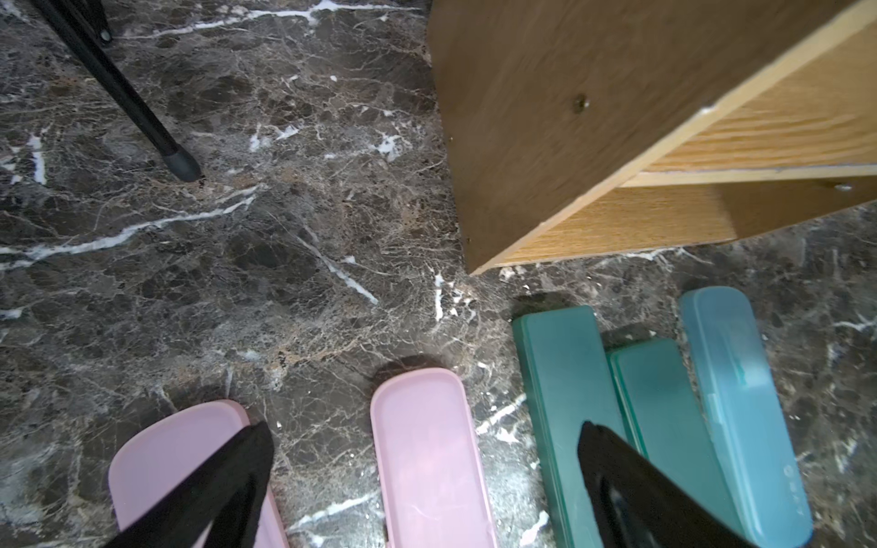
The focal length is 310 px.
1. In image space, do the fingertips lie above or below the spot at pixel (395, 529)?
above
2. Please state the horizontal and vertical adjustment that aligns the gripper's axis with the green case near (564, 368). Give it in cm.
right by 11.0 centimetres / down by 9.5 centimetres
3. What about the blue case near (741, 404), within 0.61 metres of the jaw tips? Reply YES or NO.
YES
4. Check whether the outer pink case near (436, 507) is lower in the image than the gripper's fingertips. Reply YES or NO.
YES
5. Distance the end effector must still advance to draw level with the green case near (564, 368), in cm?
12.7 centimetres
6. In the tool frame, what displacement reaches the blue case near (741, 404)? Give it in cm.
right by 28.9 centimetres / down by 14.9 centimetres / forward by 13.8 centimetres
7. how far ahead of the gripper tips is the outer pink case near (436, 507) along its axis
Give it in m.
0.058 metres
